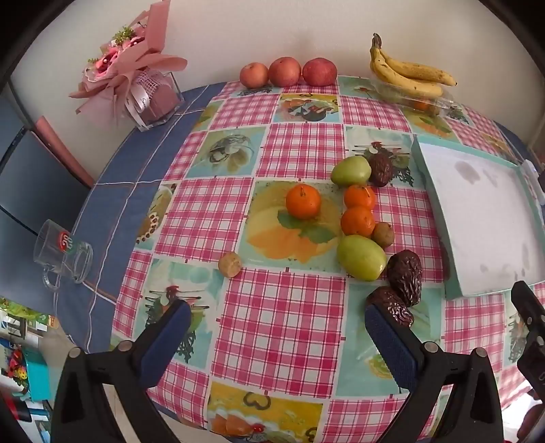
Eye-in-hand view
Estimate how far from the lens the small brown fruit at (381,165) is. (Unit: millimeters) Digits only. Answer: 220
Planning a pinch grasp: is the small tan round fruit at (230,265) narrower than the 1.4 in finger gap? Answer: Yes
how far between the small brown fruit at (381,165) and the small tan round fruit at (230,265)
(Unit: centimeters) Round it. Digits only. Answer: 21
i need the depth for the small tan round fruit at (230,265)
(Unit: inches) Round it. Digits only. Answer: 8
